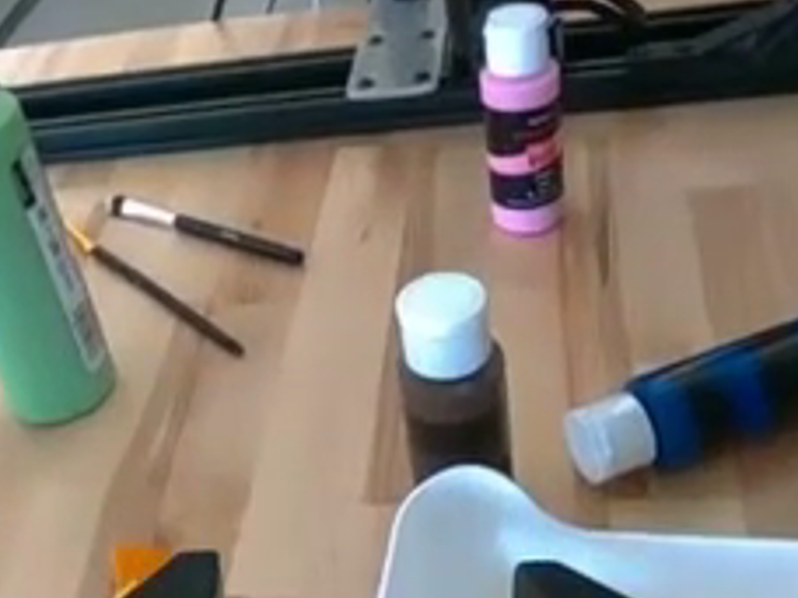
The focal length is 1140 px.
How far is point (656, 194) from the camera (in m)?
0.53
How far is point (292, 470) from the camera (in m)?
0.44
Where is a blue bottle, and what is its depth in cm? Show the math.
Location: (733, 393)
Endpoints: (696, 358), (728, 443)
Apparent span = sqrt((728 - 696)^2 + (443 - 358)^2) = 91 px
Actual span ≈ 3.1 cm
Distance from the camera = focal length * actual span / apparent span = 1140 * 3.1 / 91 = 38.8 cm
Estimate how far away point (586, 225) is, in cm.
52.0
